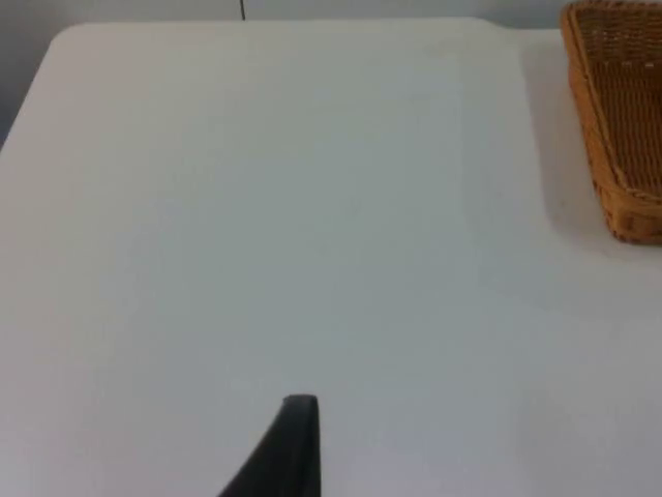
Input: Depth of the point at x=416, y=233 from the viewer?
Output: 54.0 centimetres.
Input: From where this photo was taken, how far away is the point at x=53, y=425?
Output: 42.5 centimetres.
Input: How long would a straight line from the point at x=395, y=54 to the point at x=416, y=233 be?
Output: 27.4 centimetres.
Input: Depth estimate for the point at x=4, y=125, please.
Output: 89.7 centimetres.
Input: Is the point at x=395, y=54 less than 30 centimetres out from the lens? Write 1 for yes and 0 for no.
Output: 0
